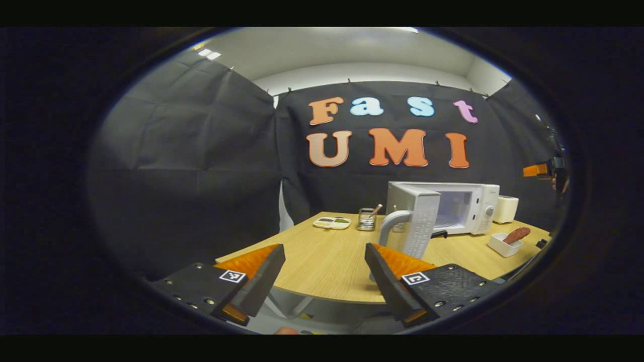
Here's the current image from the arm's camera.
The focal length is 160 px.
**What distance is the palette dish at <332, 222> from the camera at?
A. 0.419 m
B. 0.740 m**
B

**How far away does the table at <312, 256> sit from the point where this was shot?
A. 1.022 m
B. 0.653 m
C. 1.600 m
D. 0.417 m**
D

**what's the real distance the palette dish at <332, 222> to the table at <312, 256>
A. 0.334 m
B. 0.170 m**
A

**what is distance of the spot at pixel <360, 233> to the camera
A. 0.325 m
B. 0.624 m
C. 1.198 m
D. 0.169 m**
B

**Length of the straight line joining the spot at pixel <348, 288> and the spot at pixel <219, 129>?
A. 0.985 m
B. 1.437 m**
A

